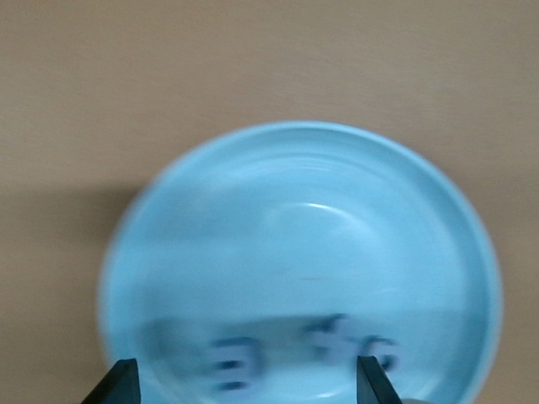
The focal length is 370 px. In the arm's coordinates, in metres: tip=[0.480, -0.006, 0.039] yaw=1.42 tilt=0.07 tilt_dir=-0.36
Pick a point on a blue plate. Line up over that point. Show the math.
Blue plate: pixel (294, 248)
Spot straight below the gripper: (252, 323)
Offset right in the image ≈ 0.023 m
Offset up in the image ≈ 0.043 m
Image right, in the arm's axes = (cos(yaw), sin(yaw)) = (cos(1.42), sin(1.42)) = (0.150, 0.989)
Image up, in the arm's axes = (-sin(yaw), cos(yaw)) = (-0.989, 0.150)
Move = offset right × image right + offset up × image up = 0.023 × (0.150, 0.989) + 0.043 × (-0.989, 0.150) = (-0.039, 0.029) m
Goal = tip + move = (0.480, -0.006) + (-0.039, 0.029) = (0.441, 0.023) m
Distance to move = √((-0.039)² + 0.029²) = 0.049 m
Lined up already (within 0.02 m)? 0.049 ≥ 0.02, so no
